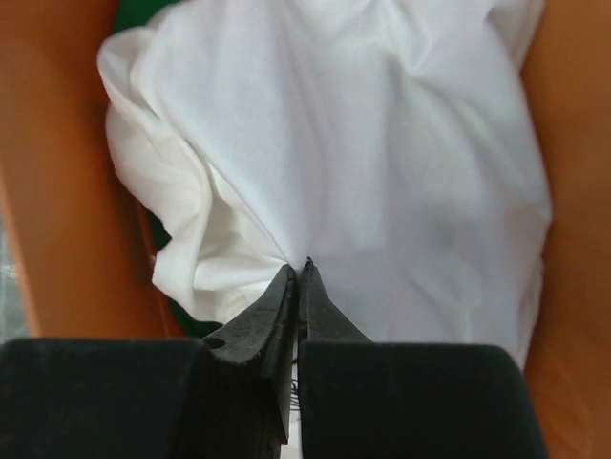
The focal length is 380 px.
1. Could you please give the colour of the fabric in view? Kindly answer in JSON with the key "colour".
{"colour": "white"}
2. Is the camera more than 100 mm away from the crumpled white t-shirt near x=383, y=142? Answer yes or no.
Yes
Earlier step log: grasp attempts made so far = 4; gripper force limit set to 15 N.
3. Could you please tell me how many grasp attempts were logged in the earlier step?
4 grasp attempts
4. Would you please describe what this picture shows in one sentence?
A dark gripper reaches over a crumpled white cloth lying in an orange container with some green visible at its bottom.
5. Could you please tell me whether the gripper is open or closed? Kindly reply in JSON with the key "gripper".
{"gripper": "closed"}
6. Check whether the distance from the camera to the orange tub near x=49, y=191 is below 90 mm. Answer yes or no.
No
